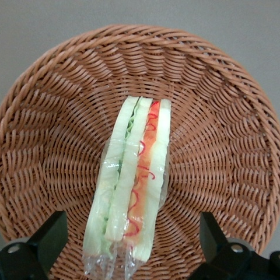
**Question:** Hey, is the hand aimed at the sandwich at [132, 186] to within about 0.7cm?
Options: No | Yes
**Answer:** No

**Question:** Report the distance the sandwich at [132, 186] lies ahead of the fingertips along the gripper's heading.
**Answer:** 0.010m.

